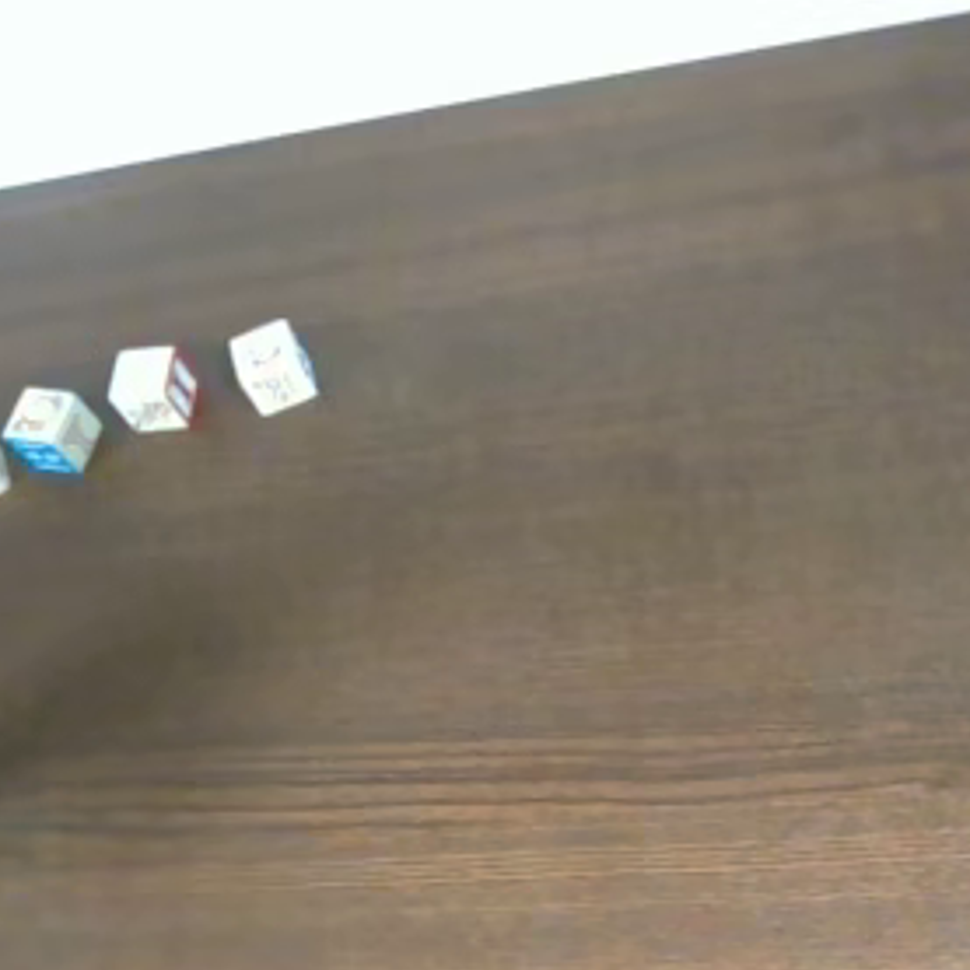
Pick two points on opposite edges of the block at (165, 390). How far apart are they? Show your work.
Actual size ≈ 4.2 cm
Edge pixels: (110, 390), (197, 390)
Size in pixels = 197 - 110 = 87 px
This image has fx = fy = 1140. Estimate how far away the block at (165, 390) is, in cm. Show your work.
Depth = focal length × actual size / size in pixels = 1140 × 4.2 / 87 = 55.0 cm
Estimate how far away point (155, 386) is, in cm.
55.8
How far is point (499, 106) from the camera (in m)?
0.639
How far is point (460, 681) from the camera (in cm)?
48.9
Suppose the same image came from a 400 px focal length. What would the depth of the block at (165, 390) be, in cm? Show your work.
Depth = focal length × actual size / size in pixels = 400 × 4.2 / 87 = 19.3 cm
